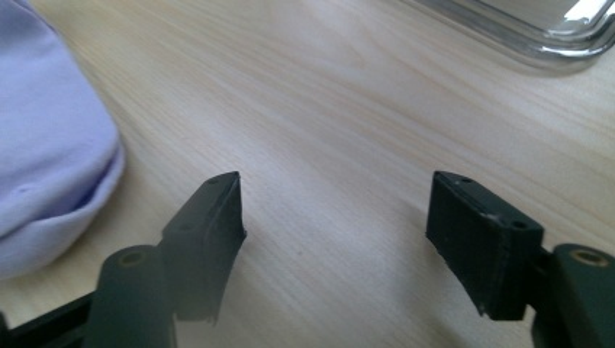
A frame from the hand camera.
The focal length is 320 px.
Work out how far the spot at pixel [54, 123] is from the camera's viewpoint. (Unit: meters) 0.136
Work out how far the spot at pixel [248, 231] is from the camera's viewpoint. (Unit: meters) 0.111
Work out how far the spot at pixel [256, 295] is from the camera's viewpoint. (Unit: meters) 0.101
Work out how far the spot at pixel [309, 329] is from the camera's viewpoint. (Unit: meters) 0.096
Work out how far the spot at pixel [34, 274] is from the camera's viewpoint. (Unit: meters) 0.106
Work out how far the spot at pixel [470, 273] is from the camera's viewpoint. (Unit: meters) 0.072
